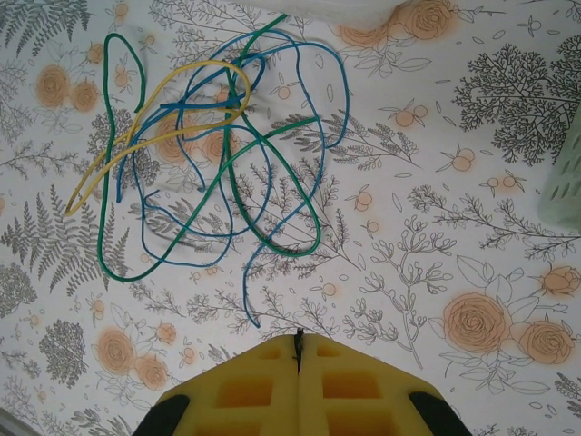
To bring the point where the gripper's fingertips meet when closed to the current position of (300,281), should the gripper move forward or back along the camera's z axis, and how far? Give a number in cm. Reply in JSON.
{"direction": "forward", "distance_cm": 16.8}

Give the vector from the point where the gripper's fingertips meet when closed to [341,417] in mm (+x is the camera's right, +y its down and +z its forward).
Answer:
(7, -3, -35)

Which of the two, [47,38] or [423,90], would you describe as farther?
[47,38]

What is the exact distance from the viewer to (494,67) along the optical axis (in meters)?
0.223

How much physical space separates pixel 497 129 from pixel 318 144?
4.60 inches

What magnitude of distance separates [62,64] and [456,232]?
368mm

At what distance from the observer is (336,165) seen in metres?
0.253

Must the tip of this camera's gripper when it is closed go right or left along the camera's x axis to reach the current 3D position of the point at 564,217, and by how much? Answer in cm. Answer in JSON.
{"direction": "right", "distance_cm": 13.5}

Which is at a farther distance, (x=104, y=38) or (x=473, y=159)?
(x=104, y=38)

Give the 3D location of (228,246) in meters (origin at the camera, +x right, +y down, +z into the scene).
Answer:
(-0.050, 0.022, 0.276)

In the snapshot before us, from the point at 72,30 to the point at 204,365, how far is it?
0.322 meters

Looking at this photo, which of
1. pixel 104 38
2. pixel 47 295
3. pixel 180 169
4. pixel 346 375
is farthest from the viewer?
pixel 47 295

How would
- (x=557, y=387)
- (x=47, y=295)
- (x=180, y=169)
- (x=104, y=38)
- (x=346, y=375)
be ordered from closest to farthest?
(x=346, y=375), (x=557, y=387), (x=180, y=169), (x=104, y=38), (x=47, y=295)

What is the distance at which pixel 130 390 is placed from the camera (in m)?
0.306

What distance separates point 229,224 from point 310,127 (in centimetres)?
9.7

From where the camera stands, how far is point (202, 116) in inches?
11.16

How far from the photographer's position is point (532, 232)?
0.714 feet

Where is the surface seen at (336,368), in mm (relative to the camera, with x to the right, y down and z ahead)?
(9, 31, 72)

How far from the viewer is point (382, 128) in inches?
9.58

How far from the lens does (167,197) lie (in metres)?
0.293

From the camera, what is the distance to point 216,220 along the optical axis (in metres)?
0.281

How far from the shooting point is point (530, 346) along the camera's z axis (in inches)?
8.61

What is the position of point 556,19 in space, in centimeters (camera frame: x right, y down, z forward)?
(16.0, -12.0, 21.3)

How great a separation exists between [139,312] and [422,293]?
0.756 feet

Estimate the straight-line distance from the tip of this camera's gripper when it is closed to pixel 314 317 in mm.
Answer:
170

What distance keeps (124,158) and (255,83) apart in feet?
0.434

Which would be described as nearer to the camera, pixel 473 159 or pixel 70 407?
pixel 473 159
